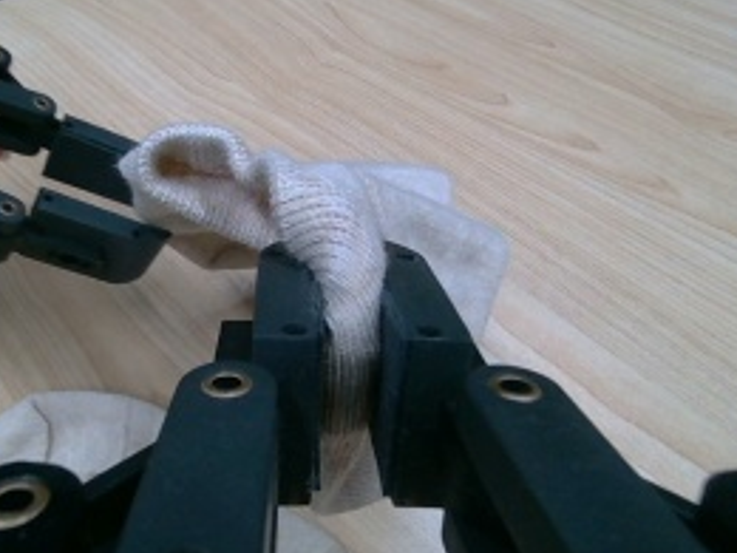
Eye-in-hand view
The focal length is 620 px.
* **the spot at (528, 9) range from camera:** 38.0 cm
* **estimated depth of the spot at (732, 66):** 34.7 cm
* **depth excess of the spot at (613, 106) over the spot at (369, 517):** 14.0 cm
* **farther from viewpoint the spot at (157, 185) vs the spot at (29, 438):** the spot at (29, 438)
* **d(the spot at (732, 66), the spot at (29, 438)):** 37.4 cm
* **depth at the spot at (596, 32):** 36.7 cm
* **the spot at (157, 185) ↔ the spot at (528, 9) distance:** 32.6 cm
